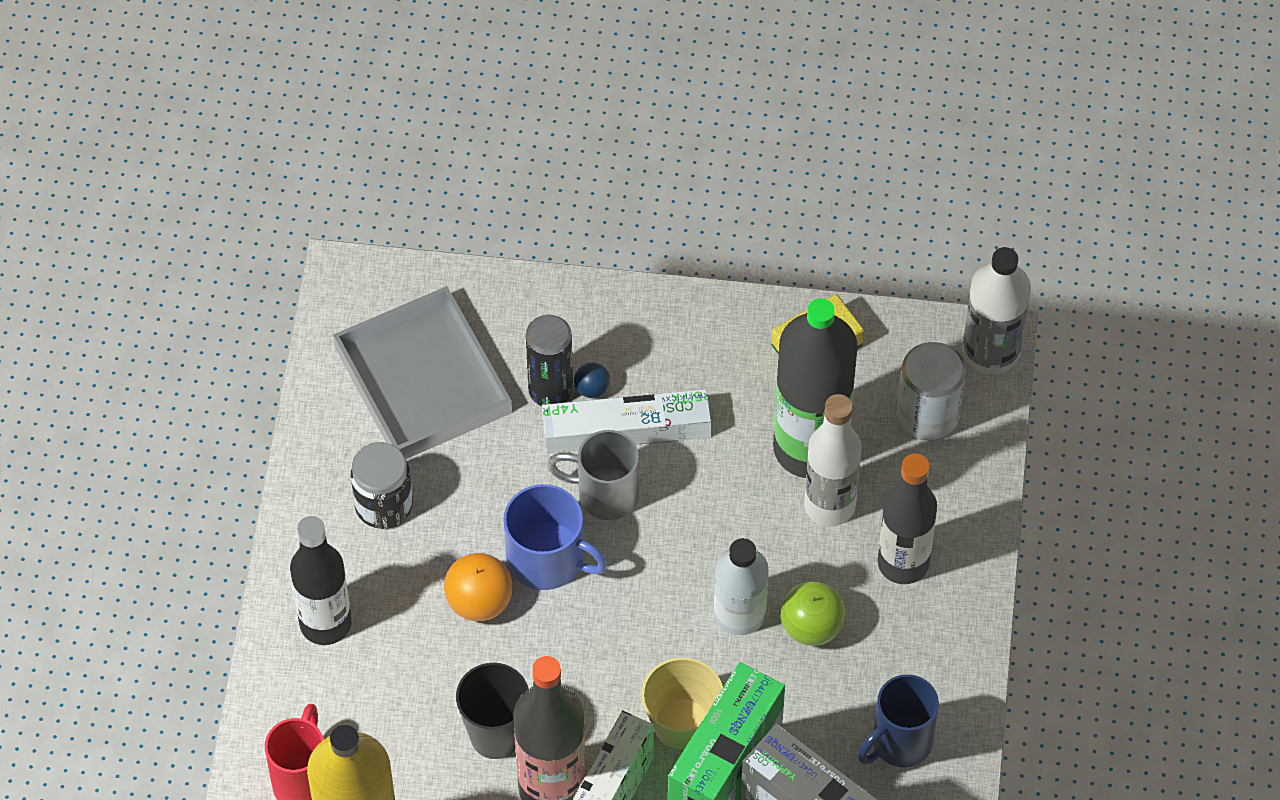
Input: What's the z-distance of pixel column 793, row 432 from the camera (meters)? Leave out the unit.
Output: 4.57
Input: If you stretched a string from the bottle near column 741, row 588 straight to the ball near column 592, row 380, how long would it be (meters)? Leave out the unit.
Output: 0.36
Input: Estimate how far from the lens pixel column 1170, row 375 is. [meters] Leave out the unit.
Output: 5.75
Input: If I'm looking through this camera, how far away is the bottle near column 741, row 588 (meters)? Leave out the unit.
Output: 4.45
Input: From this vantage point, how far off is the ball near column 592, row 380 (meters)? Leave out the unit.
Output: 4.67
